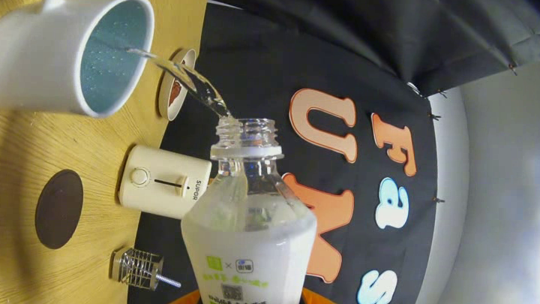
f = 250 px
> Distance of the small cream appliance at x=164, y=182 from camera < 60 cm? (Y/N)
Y
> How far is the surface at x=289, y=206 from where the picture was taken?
Approximately 9.0 cm
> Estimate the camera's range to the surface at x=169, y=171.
Approximately 38.3 cm
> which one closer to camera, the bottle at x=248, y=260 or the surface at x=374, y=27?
The bottle at x=248, y=260
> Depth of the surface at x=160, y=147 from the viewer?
Approximately 63.4 cm
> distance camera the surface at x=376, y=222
Approximately 80.8 cm
